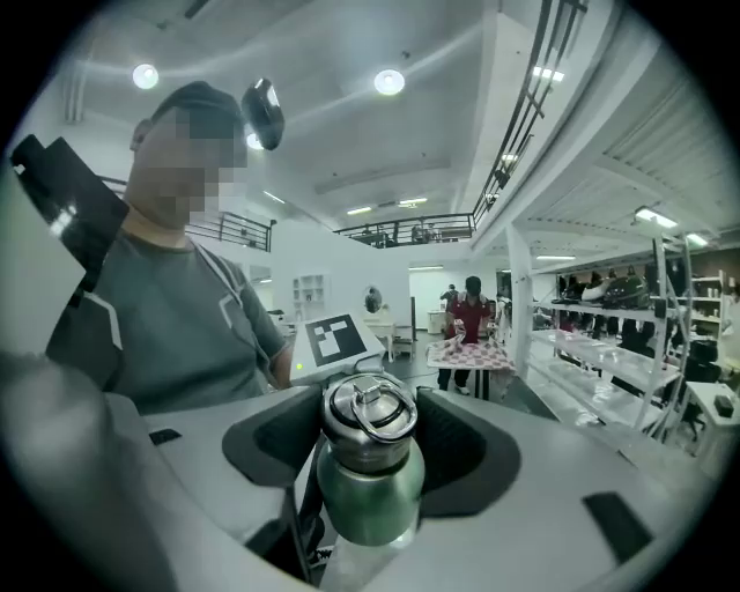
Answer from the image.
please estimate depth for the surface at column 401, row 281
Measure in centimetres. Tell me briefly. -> Along the camera's viewing axis, the surface at column 401, row 281 is 379.9cm out.
